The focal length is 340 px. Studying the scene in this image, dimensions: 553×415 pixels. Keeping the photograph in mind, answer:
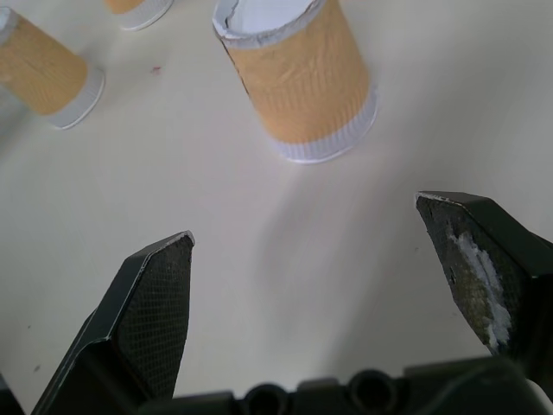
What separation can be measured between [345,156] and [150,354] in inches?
6.01

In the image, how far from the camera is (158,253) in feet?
0.264

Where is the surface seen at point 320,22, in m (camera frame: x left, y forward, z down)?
(-0.020, 0.139, -0.076)

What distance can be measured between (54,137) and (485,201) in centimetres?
31.3

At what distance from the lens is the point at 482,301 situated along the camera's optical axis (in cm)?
7.3

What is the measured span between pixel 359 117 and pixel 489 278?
0.430 ft

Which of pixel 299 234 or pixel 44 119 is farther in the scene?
pixel 44 119

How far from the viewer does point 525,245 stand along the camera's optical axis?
0.209ft

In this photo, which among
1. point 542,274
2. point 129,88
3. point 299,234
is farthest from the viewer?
point 129,88

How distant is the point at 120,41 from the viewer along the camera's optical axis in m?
0.316

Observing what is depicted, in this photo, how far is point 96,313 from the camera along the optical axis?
2.54 inches

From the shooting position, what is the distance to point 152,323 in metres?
0.072

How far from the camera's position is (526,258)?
0.201ft

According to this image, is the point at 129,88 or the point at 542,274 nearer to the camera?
the point at 542,274

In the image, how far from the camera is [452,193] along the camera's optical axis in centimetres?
9.1

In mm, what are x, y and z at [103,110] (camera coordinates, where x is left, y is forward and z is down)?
(139, 279, -80)

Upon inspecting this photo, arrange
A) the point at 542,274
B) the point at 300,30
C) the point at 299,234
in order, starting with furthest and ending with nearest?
the point at 299,234 > the point at 300,30 > the point at 542,274

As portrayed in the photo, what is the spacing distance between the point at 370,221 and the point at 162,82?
0.203m

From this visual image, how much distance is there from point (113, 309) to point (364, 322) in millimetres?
120

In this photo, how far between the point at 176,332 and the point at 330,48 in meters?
0.128

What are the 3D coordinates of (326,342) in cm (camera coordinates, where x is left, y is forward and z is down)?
(-2.5, 15.6, 6.2)

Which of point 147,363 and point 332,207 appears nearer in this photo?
point 147,363

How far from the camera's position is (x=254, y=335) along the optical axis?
0.543 ft
